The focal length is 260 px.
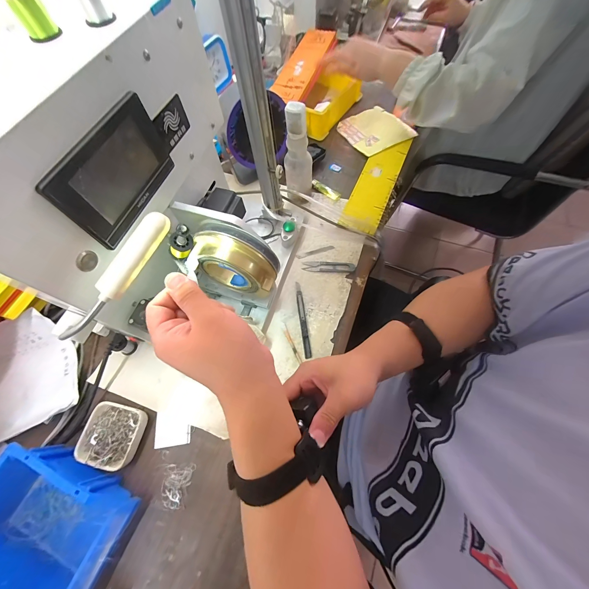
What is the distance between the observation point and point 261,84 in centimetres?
32.7

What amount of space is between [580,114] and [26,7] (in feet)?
3.541

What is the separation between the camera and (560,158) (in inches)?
28.38

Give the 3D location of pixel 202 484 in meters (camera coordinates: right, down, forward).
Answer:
(-0.134, 0.278, 0.374)

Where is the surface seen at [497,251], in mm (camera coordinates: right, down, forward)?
(977, -206, 1232)

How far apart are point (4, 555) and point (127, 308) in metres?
0.331

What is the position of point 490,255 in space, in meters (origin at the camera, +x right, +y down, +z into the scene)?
(0.950, -0.189, 1.241)

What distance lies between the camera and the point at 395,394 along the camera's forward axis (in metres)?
0.427

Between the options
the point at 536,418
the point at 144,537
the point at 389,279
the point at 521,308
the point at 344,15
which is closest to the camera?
the point at 536,418

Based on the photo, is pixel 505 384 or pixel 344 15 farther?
pixel 344 15

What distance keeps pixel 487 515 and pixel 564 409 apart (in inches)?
4.07

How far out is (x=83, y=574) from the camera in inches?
12.35

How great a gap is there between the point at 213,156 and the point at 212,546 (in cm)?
59.8

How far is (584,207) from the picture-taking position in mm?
1221

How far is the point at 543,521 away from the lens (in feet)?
0.557

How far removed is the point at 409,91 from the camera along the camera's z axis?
0.533 meters

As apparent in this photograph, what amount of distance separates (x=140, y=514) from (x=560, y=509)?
1.496ft

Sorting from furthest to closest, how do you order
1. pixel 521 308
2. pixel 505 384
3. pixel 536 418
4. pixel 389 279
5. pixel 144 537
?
pixel 389 279 > pixel 144 537 > pixel 521 308 > pixel 505 384 > pixel 536 418

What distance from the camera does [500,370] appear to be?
29.1 cm

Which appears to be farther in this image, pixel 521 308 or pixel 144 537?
pixel 144 537

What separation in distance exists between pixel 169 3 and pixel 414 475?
1.884 feet

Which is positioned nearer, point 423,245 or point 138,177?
point 138,177

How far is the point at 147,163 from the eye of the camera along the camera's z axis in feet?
0.945
